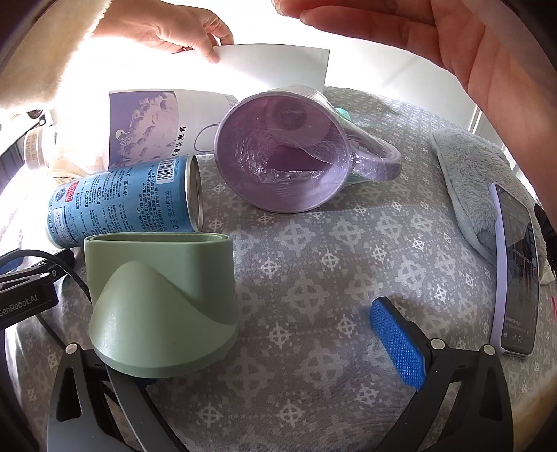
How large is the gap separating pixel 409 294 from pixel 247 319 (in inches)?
4.46

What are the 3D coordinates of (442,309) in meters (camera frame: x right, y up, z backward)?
(0.128, -0.057, -0.117)

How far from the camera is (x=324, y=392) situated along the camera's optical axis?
9.1 centimetres

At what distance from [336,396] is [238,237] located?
0.126 meters

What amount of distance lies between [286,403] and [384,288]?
0.320 feet

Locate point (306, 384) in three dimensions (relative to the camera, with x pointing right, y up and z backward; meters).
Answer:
(0.017, -0.081, -0.095)

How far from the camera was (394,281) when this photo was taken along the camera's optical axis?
5.26 inches

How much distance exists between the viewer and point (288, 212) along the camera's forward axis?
0.169 metres

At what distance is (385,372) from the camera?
0.313ft

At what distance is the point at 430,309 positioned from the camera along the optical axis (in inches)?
4.65

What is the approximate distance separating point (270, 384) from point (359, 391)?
51 millimetres

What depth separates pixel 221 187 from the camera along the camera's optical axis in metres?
0.191

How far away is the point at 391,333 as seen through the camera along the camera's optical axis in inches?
3.47

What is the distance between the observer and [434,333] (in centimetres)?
10.7

